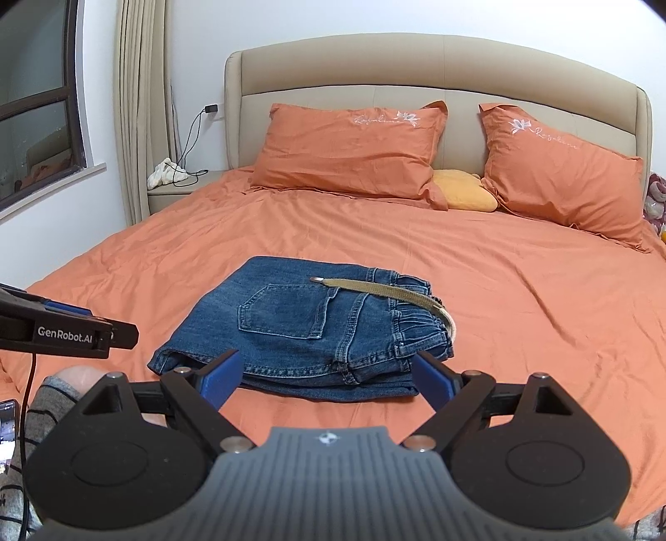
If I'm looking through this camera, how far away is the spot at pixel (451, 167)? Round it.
103 cm.
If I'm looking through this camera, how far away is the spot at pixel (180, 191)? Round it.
136 cm.
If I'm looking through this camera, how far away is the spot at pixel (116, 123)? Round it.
123 cm.
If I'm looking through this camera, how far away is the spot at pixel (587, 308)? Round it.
42 cm.
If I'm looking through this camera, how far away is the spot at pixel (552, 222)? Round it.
79 cm.
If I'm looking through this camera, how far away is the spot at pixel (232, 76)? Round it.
121 cm.
